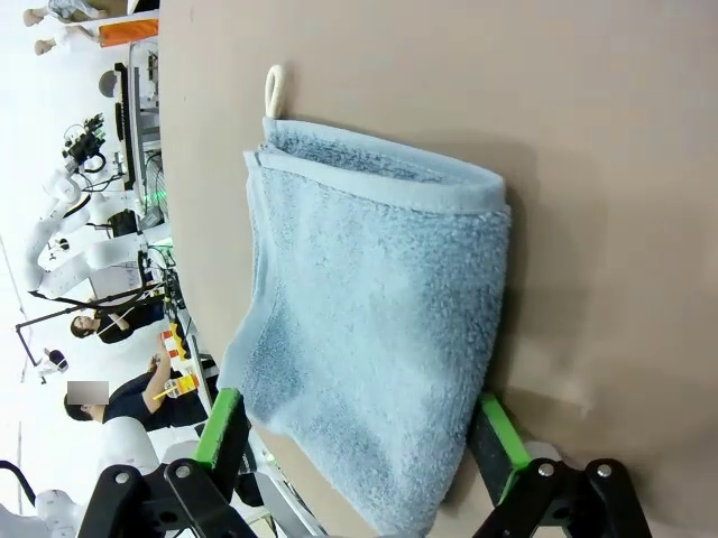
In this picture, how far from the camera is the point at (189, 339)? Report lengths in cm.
Close to 180.5 cm.
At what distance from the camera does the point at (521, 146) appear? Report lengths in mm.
Around 104 mm.
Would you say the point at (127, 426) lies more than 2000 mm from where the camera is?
No
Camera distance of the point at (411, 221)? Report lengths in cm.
Depth: 12.0 cm.
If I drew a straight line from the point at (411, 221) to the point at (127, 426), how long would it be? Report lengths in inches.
~30.2 in
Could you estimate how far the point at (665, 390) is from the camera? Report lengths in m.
The point at (665, 390) sits about 0.082 m away.
